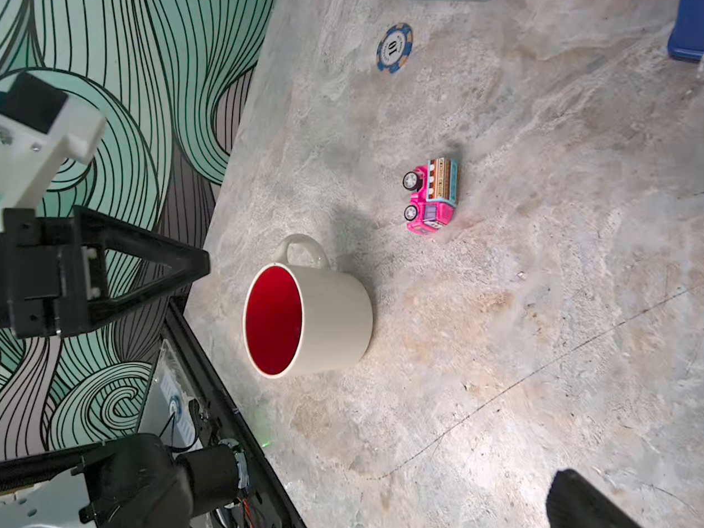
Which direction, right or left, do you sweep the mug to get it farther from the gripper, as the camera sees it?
left

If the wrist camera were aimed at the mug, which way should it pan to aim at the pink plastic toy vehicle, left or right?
right

